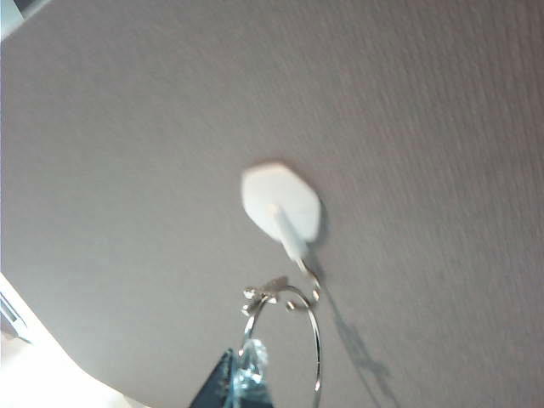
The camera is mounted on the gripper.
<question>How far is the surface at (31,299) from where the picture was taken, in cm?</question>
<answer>39.1</answer>
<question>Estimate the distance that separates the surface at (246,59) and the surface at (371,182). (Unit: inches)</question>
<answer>2.0</answer>
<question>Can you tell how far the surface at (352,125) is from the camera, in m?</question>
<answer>0.104</answer>
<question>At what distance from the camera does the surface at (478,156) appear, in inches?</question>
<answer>3.6</answer>
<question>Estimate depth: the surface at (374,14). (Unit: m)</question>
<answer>0.087</answer>
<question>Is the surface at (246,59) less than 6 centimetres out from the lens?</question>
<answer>Nope.</answer>
